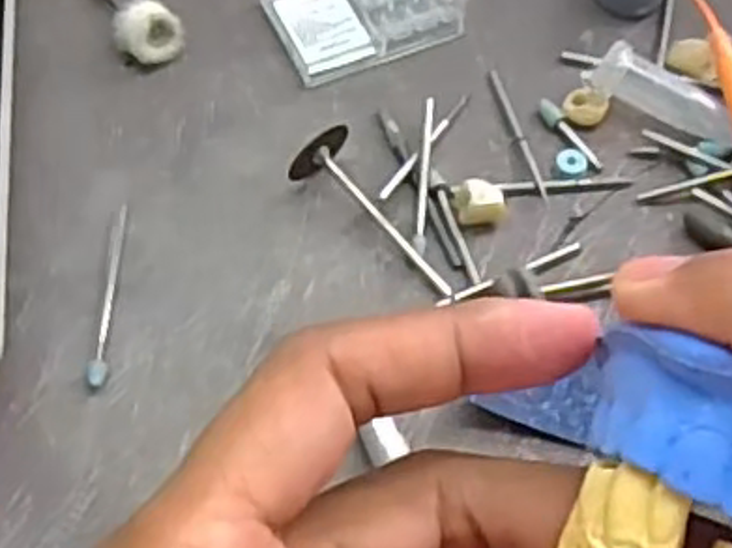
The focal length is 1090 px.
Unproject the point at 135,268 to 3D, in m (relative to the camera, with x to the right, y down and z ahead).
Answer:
(-0.051, -0.001, 0.244)

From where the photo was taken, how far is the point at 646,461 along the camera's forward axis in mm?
148

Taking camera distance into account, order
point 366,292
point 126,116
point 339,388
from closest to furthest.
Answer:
point 339,388
point 366,292
point 126,116

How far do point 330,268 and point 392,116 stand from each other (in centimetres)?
4.4

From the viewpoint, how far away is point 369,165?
258 mm

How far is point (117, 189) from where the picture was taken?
0.837 ft

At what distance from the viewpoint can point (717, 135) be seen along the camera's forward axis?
9.98 inches

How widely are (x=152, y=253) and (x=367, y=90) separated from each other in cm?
6.8

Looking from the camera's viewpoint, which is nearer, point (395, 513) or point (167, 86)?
point (395, 513)

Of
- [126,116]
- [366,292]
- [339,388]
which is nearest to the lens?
[339,388]

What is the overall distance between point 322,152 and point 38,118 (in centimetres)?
7.4

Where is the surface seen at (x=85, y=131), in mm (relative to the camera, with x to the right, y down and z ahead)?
(-68, -34, 264)

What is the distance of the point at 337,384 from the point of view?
6.40 inches

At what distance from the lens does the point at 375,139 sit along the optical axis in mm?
261

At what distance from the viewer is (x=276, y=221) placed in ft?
0.82

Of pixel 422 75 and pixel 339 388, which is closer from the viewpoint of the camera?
pixel 339 388

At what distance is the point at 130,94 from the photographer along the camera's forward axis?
271 mm

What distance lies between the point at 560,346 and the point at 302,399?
41mm

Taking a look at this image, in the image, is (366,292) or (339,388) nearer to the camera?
(339,388)

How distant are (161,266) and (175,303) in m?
0.01

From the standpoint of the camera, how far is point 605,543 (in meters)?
0.15

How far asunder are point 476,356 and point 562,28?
141mm

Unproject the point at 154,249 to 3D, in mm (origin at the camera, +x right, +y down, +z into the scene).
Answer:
(-48, -6, 247)
